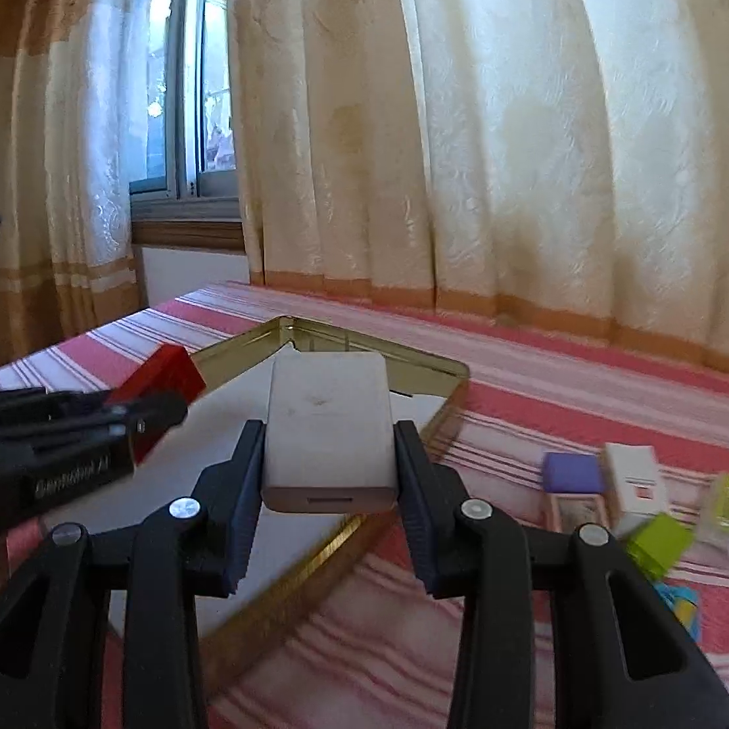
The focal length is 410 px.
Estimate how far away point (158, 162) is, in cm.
92.1
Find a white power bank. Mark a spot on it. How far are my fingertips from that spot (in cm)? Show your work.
Where the fingertips would meet: at (331, 439), depth ≈ 12.9 cm
White power bank: at (329, 426), depth ≈ 11.0 cm
Ahead = object depth − fingertip depth = 11.0 − 12.9 = -1.9 cm
Right of the fingertips ≈ -0.1 cm
Down from the fingertips ≈ -1.0 cm
Total distance = √(ahead² + right² + down²) = √((-1.9)² + (-0.1)² + (-1.0)²) = 2.1 cm
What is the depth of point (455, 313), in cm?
53.5
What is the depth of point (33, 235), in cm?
91.7
